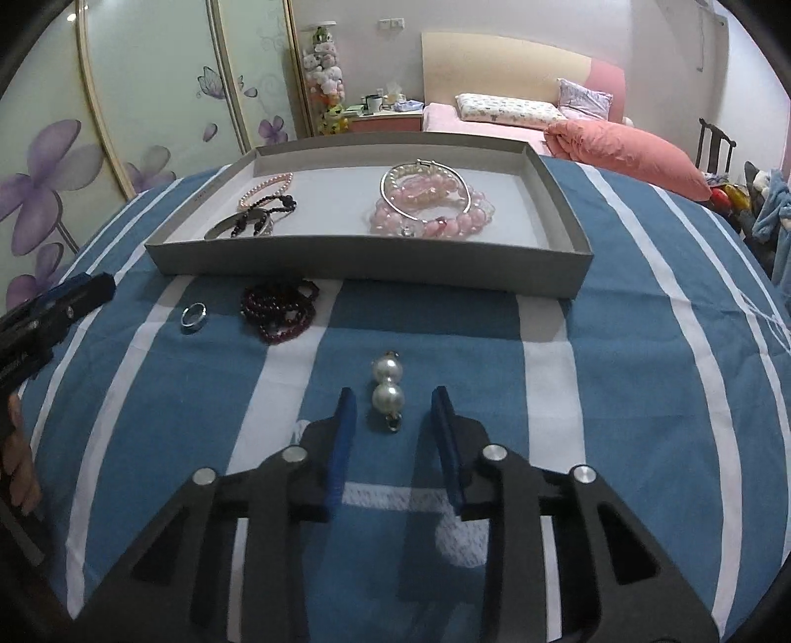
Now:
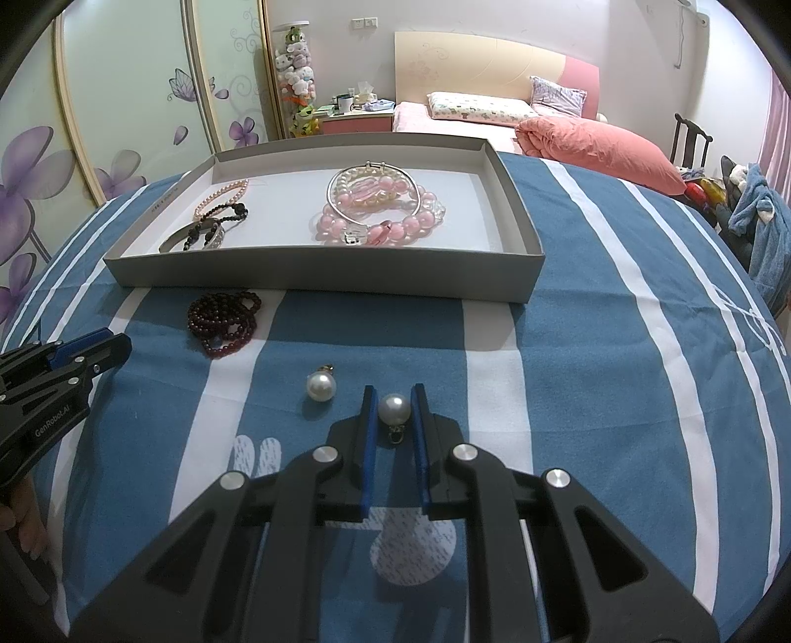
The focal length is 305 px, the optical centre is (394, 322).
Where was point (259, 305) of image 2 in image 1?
[317, 293]
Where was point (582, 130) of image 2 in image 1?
[610, 134]
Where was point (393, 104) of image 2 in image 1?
[422, 105]
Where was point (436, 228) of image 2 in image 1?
[486, 226]
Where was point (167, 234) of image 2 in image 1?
[212, 223]
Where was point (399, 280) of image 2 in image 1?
[459, 273]
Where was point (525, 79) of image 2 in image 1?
[552, 82]
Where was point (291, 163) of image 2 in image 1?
[335, 159]
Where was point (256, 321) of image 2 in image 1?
[314, 309]
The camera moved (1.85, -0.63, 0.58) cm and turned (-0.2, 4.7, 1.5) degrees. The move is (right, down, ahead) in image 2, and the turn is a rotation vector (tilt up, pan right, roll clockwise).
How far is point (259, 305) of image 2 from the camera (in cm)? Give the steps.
In image 1: (317, 293)
Lens distortion: too large to triangulate
Depth ≈ 16.1 cm
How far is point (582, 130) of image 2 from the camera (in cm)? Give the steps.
In image 1: (610, 134)
Lens distortion: too large to triangulate
Depth ≈ 81.2 cm
